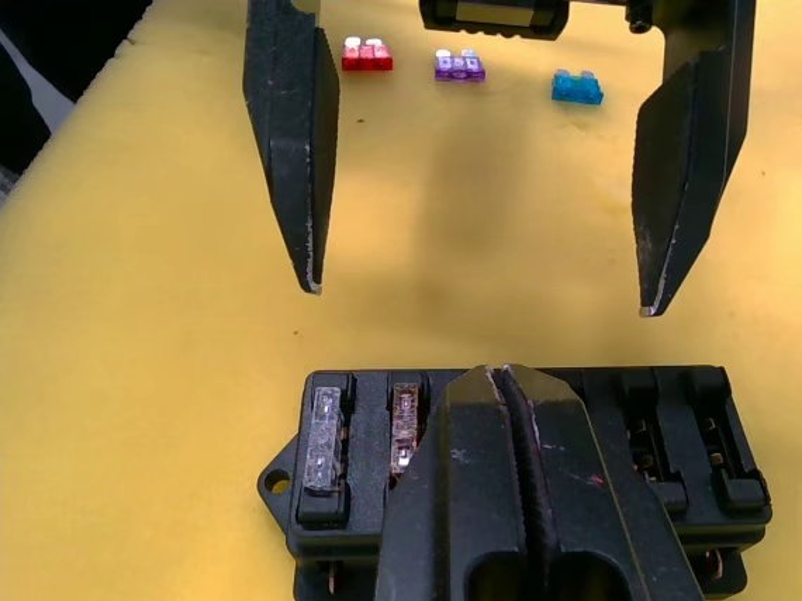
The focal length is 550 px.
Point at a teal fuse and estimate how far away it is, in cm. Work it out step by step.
Position in the image: (570, 87)
Opposite edges: (552, 83), (601, 89)
Size in pixels = √((601 − 552)² + (89 − 83)²) = 49 px
Real size ≈ 1.8 cm
Depth = focal length × real size / size in pixels = 550 × 1.8 / 49 = 20.2 cm
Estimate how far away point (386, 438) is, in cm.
10.9
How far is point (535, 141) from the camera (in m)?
0.19
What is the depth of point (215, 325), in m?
0.14
